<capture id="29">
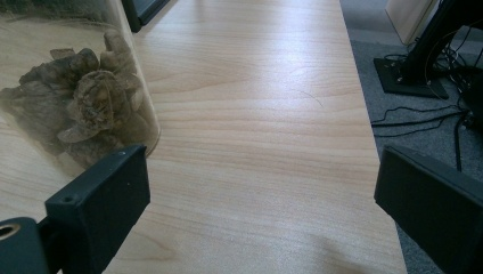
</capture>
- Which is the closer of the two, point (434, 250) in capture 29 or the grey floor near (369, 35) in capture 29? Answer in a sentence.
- Of point (434, 250) in capture 29 and the grey floor near (369, 35) in capture 29, the one in front from the camera's view is point (434, 250) in capture 29.
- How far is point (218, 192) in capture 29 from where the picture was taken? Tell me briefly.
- Point (218, 192) in capture 29 sits 13.1 cm from the camera.
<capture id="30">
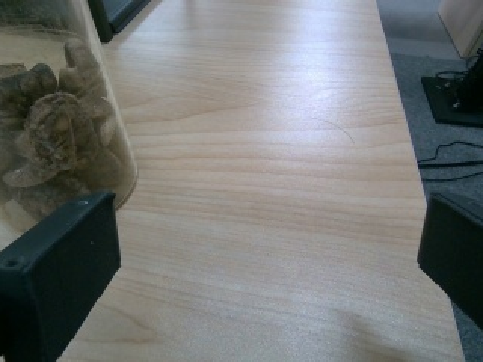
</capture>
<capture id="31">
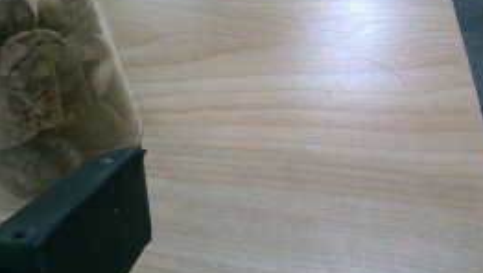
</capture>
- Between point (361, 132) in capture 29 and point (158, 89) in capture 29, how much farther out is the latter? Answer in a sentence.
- Along the viewing axis, point (158, 89) in capture 29 lies beyond point (361, 132) in capture 29 by 2.6 cm.
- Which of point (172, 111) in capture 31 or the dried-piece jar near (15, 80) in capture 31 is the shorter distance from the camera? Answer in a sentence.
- Of the dried-piece jar near (15, 80) in capture 31 and point (172, 111) in capture 31, the one nearer the lens is the dried-piece jar near (15, 80) in capture 31.
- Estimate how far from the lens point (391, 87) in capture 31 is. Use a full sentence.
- The distance from the camera to point (391, 87) in capture 31 comes out to 17.0 cm.
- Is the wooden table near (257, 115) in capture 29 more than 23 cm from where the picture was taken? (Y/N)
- N
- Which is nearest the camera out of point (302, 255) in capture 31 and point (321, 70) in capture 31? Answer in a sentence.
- Weighing point (302, 255) in capture 31 against point (321, 70) in capture 31 for camera distance, the nearer is point (302, 255) in capture 31.
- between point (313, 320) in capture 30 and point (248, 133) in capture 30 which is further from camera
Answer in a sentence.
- When point (313, 320) in capture 30 and point (248, 133) in capture 30 are compared by camera distance, the farther is point (248, 133) in capture 30.
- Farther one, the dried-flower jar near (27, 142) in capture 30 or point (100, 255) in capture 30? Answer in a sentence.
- Out of the dried-flower jar near (27, 142) in capture 30 and point (100, 255) in capture 30, the one further from the camera is the dried-flower jar near (27, 142) in capture 30.
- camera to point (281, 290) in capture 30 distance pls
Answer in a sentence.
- From the lens, point (281, 290) in capture 30 is about 12.2 cm away.
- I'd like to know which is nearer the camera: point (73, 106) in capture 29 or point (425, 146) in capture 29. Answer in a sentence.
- Between point (73, 106) in capture 29 and point (425, 146) in capture 29, the one closer to the camera is point (73, 106) in capture 29.
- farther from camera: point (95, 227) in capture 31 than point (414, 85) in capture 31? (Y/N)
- N
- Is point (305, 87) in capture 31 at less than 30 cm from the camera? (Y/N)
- Y
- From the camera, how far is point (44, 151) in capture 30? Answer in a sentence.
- Looking through the camera, point (44, 151) in capture 30 is about 11.1 cm away.
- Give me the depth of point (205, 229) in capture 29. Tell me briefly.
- Point (205, 229) in capture 29 sits 11.9 cm from the camera.
